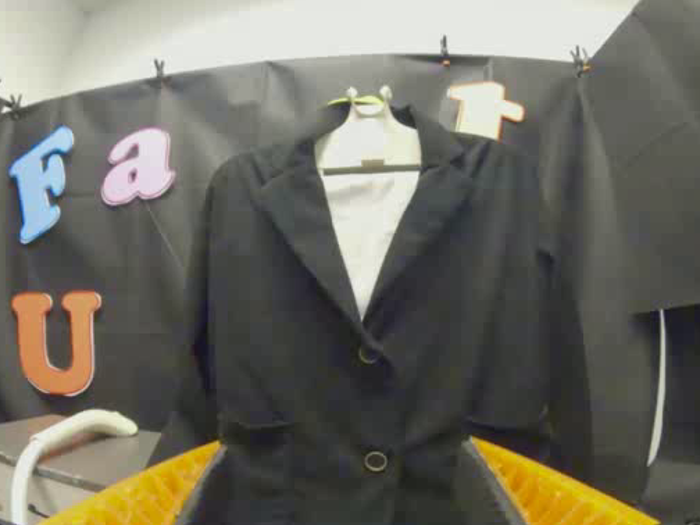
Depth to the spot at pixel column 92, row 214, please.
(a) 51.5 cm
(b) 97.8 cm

b

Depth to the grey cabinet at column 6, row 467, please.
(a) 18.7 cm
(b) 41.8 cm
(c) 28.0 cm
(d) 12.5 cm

b

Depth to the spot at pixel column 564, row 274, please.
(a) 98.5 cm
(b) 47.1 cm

b

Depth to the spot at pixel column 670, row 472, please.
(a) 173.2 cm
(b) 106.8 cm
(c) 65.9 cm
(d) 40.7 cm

c

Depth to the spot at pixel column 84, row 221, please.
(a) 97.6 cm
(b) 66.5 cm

a

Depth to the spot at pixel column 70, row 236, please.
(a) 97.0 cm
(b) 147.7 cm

a

